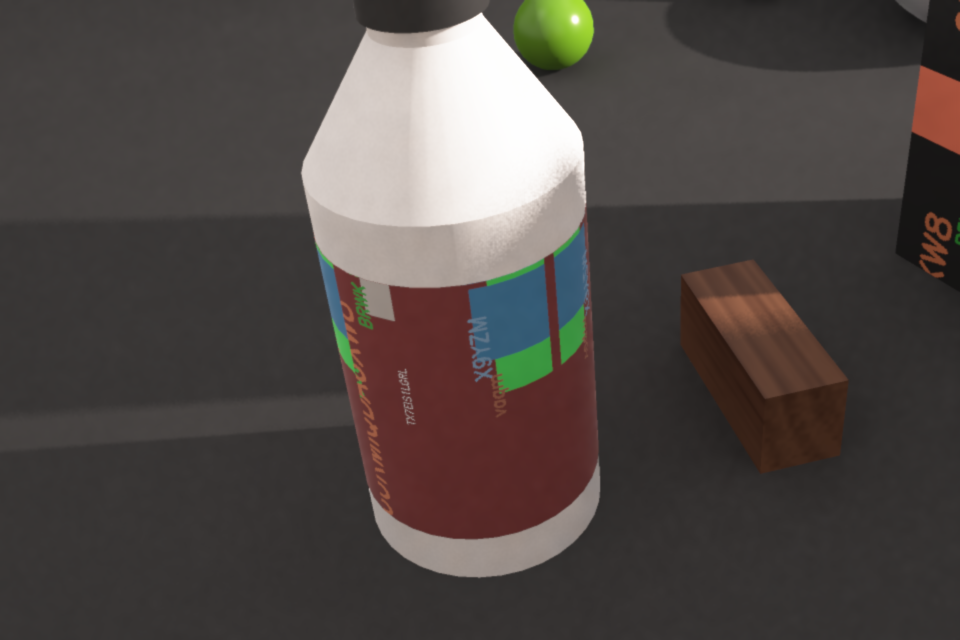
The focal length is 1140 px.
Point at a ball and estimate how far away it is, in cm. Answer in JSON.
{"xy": [553, 32], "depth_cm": 55.1}
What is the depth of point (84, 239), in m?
0.486
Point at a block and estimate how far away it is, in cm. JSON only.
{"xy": [762, 366], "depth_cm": 32.9}
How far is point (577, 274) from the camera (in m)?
0.277
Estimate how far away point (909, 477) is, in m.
0.328
